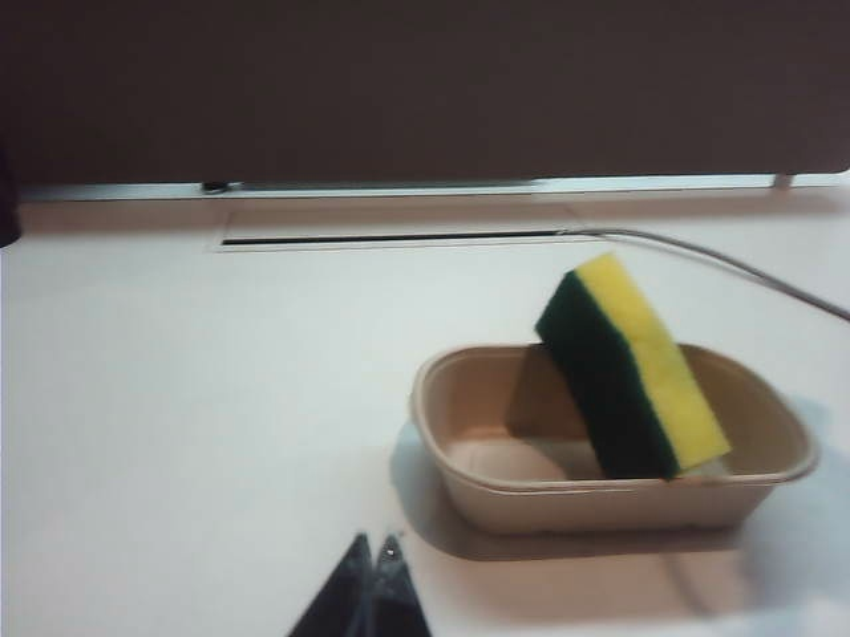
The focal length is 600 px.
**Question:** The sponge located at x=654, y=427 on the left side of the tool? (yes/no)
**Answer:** no

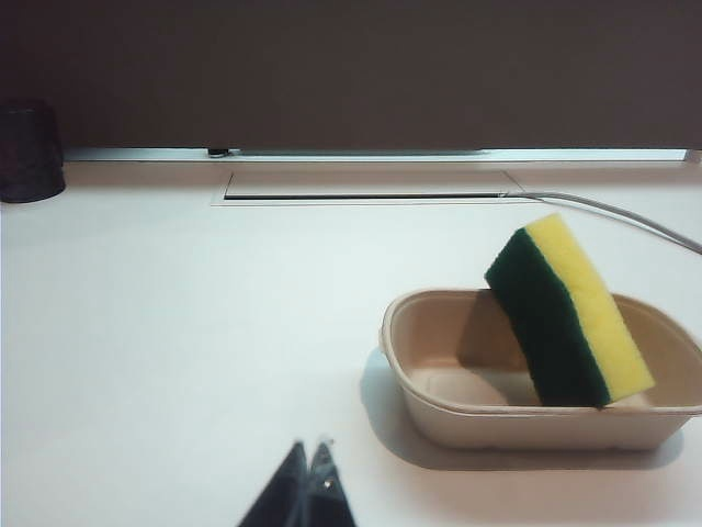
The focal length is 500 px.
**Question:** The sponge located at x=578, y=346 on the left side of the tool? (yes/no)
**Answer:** no

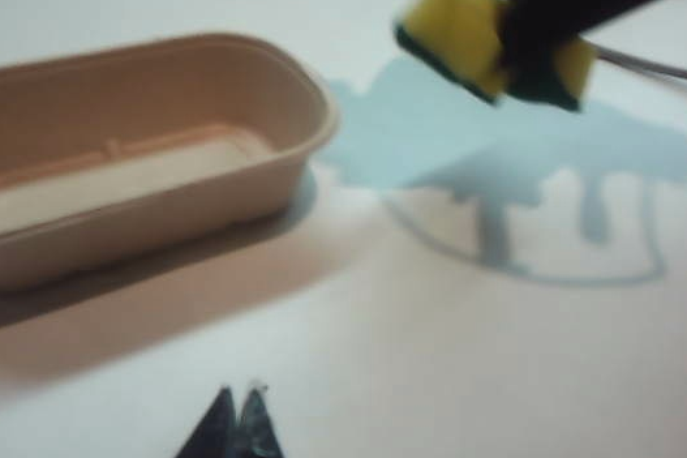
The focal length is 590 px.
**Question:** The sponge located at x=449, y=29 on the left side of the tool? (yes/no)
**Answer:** no

